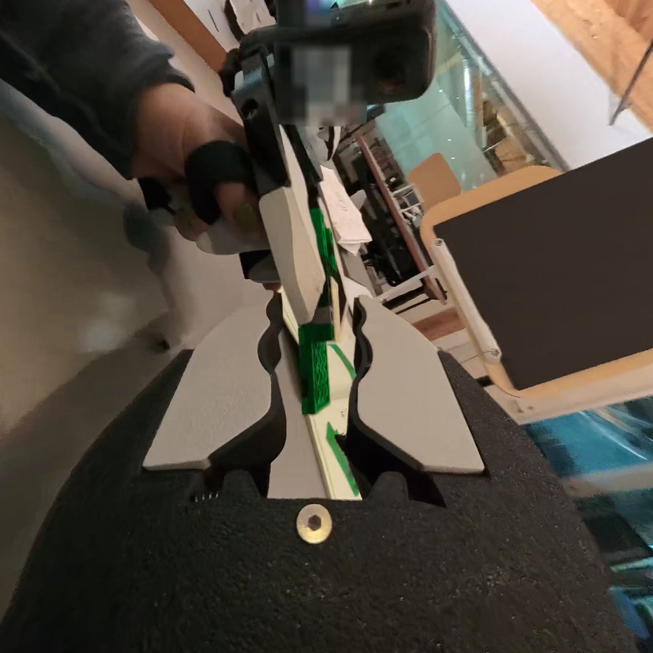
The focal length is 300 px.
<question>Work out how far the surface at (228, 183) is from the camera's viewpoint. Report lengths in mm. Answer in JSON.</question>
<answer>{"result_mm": 126}</answer>
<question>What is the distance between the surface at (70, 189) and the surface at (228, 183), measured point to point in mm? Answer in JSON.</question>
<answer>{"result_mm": 110}</answer>
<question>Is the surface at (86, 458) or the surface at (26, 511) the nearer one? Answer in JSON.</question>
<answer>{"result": "surface at (86, 458)"}</answer>
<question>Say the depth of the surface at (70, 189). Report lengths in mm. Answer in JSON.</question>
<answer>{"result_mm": 162}</answer>
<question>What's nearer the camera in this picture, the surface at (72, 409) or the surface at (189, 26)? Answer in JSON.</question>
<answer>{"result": "surface at (72, 409)"}</answer>
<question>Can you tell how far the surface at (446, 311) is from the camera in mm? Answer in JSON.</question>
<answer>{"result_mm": 2491}</answer>
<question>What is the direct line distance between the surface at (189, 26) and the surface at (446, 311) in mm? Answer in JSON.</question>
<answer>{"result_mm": 2443}</answer>
